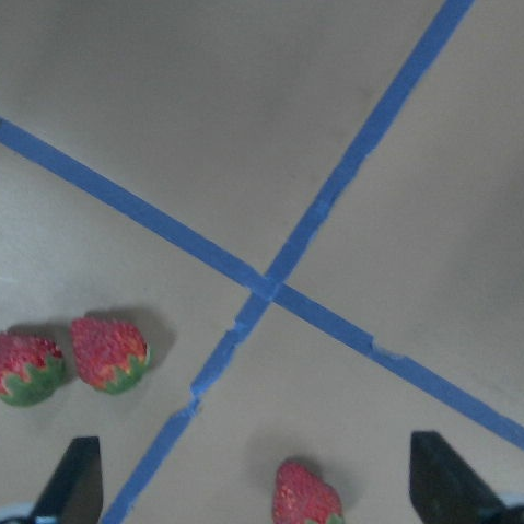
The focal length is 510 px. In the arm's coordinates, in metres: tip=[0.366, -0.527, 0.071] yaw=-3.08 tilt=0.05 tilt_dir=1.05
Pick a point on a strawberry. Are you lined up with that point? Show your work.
Strawberry: pixel (303, 501)
Going straight down, the gripper lands at: (246, 364)
Error right in the picture ≈ 0.024 m
Error up in the picture ≈ -0.056 m
Picture right, in the arm's axes = (cos(yaw), sin(yaw)) = (cos(-3.08), sin(-3.08)) = (-0.998, -0.062)
Picture up, in the arm's axes = (-sin(yaw), cos(yaw)) = (0.062, -0.998)
Move = error right · picture right + error up · picture up = 0.024 · (-0.998, -0.062) + (-0.056) · (0.062, -0.998) = (-0.027, 0.054) m
Goal = tip + move = (0.366, -0.527) + (-0.027, 0.054) = (0.339, -0.473) m
Distance to move = √((-0.027)² + 0.054²) = 0.060 m
Lined up (within 0.02 m)? 0.060 ≥ 0.02, so no
